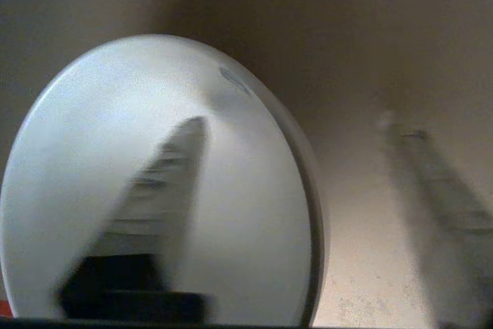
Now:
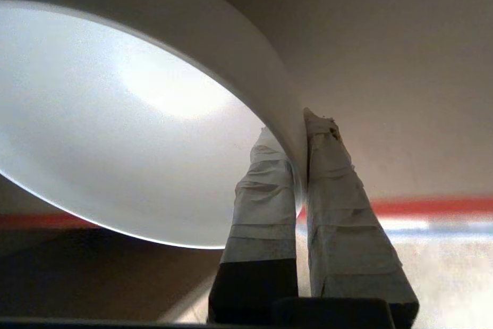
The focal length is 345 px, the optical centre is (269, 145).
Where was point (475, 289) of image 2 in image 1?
out of view
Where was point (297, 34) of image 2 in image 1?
[316, 128]
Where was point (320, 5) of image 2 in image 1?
[346, 99]
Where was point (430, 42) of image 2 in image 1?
[480, 162]
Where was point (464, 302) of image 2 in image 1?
out of view
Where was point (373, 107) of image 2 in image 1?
[404, 229]
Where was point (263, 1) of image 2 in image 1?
[279, 86]
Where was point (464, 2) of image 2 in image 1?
out of view
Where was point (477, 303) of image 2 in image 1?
out of view
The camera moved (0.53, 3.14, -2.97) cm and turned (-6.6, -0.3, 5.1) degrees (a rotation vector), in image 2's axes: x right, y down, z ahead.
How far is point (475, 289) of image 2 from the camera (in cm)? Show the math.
In image 1: out of view, so can't triangulate
Depth ≈ 59.9 cm
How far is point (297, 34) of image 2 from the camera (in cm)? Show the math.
In image 1: (316, 128)
Lens distortion: small
Corrected for the turn = (316, 128) rotated by (6.6, 0.3, -5.1) degrees = (315, 84)
Shift in y = 84 - 34 = 50 px
Pixels from centre = 84 - 145 = -61 px
Depth = (focal length × move down - pixels from centre × move ahead) / shift = (345 × 3.14 - (-61) × (-2.97)) / 50 = (1083.3 - 181.17) / 50 = 902.13 / 50 = 18.0 cm
